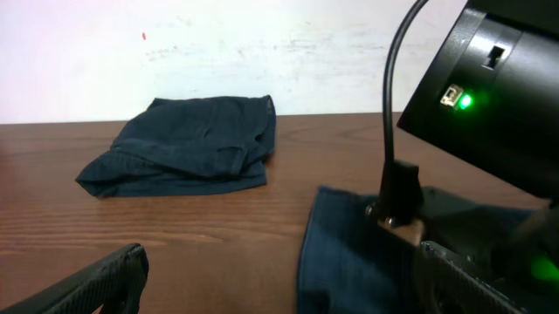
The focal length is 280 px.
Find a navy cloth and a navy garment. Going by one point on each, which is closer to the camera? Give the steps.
Navy cloth: at (354, 276), depth ≈ 27.0 cm
Navy garment: at (190, 149), depth ≈ 38.0 cm
Depths: 27.0 < 38.0
Closer to the camera: navy cloth
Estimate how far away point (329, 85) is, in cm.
58.7
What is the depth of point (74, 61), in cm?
52.7
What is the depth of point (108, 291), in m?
0.07
